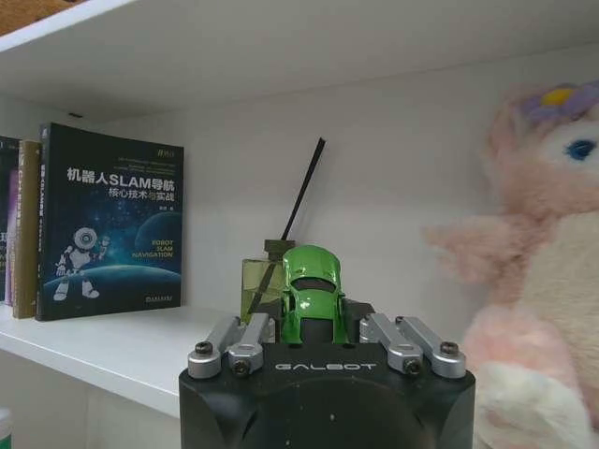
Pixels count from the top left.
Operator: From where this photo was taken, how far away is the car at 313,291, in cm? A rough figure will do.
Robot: 27 centimeters
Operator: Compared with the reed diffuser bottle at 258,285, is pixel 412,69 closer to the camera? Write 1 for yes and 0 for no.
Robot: 1
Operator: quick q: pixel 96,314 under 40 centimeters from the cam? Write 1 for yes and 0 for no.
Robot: 0
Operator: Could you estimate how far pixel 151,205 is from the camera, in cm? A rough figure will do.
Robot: 56 centimeters
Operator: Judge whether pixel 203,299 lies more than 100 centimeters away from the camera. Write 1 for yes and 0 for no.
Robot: 0
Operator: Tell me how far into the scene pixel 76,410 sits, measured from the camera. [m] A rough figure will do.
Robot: 0.70 meters
